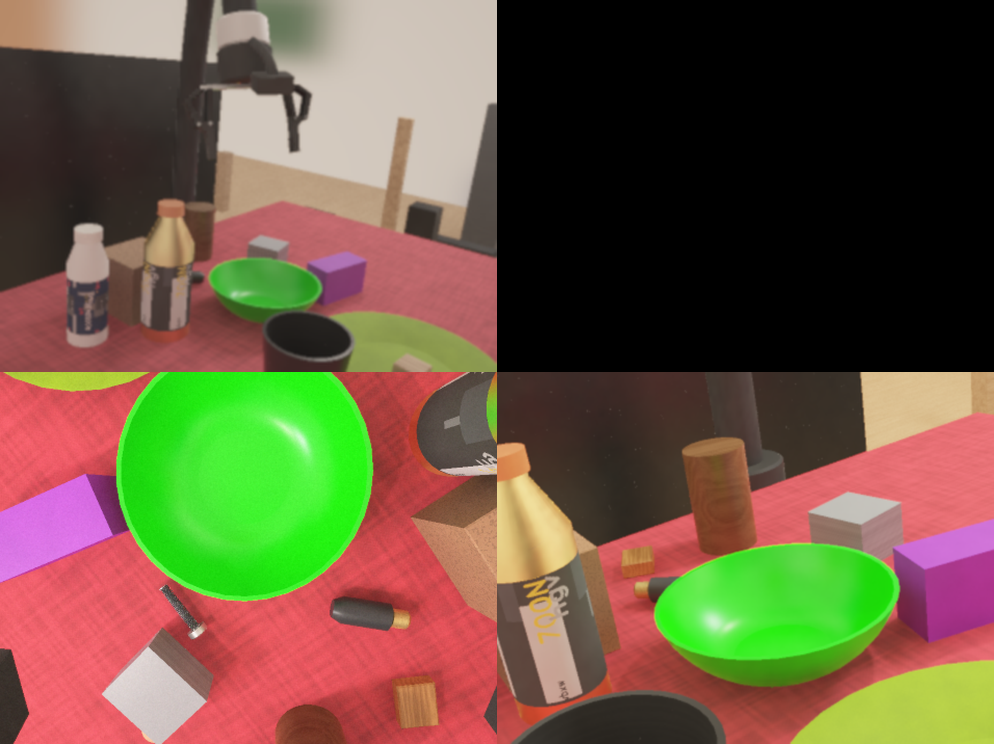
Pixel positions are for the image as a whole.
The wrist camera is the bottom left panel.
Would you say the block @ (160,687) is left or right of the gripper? Left.
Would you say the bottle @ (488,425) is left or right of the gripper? Right.
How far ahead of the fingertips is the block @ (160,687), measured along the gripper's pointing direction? Roughly 14.1 cm.
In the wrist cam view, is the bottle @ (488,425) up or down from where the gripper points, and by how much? 3.8 cm up.
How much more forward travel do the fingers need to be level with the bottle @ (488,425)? Roughly 11.5 cm.
